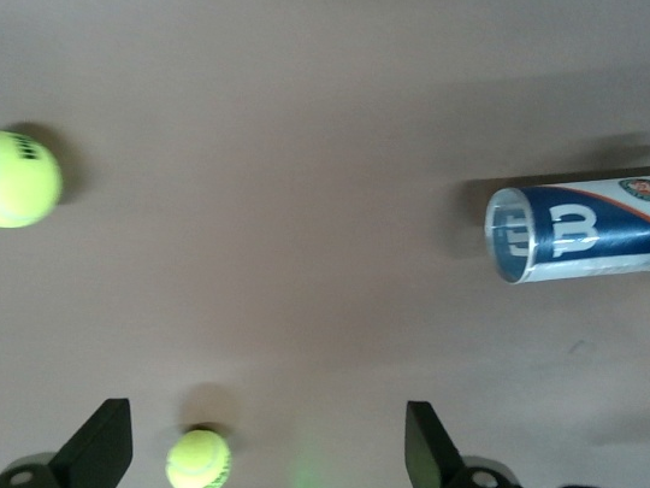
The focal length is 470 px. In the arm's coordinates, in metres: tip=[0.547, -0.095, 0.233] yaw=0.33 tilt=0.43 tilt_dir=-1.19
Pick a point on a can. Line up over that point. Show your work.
Can: at (602, 227)
Where the gripper would land: (274, 179)
Error right in the image ≈ 0.235 m
Error up in the image ≈ -0.019 m
Image right, in the arm's axes = (cos(yaw), sin(yaw)) = (cos(0.33), sin(0.33)) = (0.946, 0.324)
Image up, in the arm's axes = (-sin(yaw), cos(yaw)) = (-0.324, 0.946)
Move = error right × image right + error up × image up = 0.235 × (0.946, 0.324) + (-0.019) × (-0.324, 0.946) = (0.228, 0.058) m
Target = tip + move = (0.547, -0.095) + (0.228, 0.058) = (0.775, -0.037) m
Length of the move = √(0.228² + 0.058²) = 0.235 m
Lined up to begin with (within 0.02 m)? 0.235 ≥ 0.02, so no
